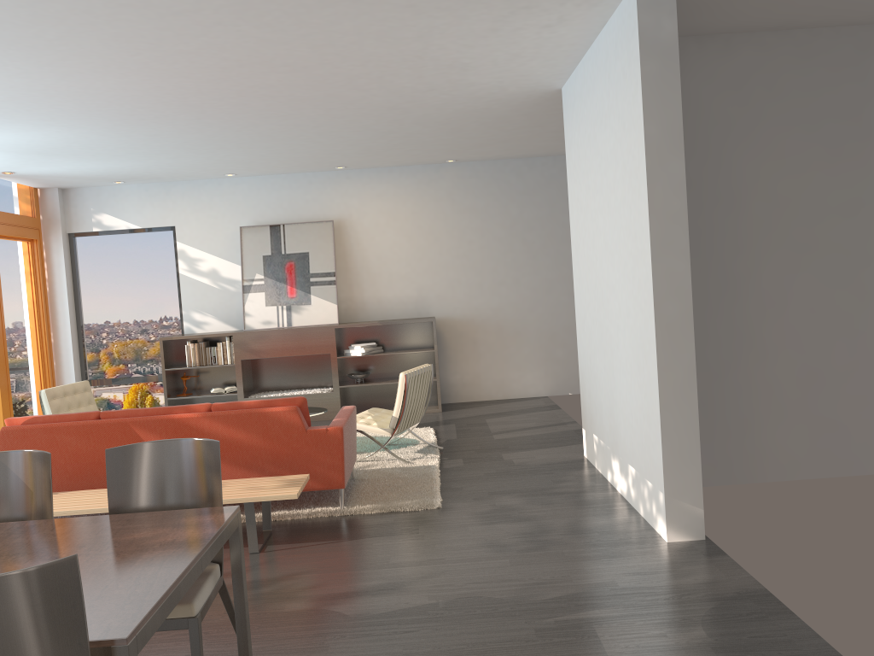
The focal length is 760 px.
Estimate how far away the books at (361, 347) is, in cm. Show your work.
Edge pixels: (349, 347), (377, 346)
True span: about 35.8 cm
Span in the image = sqrt((377 - 349)^2 + (347 - 346)^2) = 28 px
Distance = focal length * true span / span in the image = 760 * 35.8 / 28 = 971.7 cm
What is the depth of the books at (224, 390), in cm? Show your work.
Edge pixels: (210, 391), (237, 389)
True span: about 34.2 cm
Span in the image = sqrt((237 - 210)^2 + (391 - 389)^2) = 27 px
Distance = focal length * true span / span in the image = 760 * 34.2 / 27 = 962.7 cm
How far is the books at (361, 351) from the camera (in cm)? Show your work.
Edge pixels: (344, 351), (383, 351)
True span: about 49.3 cm
Span in the image = 383 - 344 = 39 px
Distance = focal length * true span / span in the image = 760 * 49.3 / 39 = 960.7 cm
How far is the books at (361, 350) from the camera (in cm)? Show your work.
Edge pixels: (344, 351), (383, 350)
True span: about 49.7 cm
Span in the image = sqrt((383 - 344)^2 + (351 - 350)^2) = 39 px
Distance = focal length * true span / span in the image = 760 * 49.7 / 39 = 968.5 cm
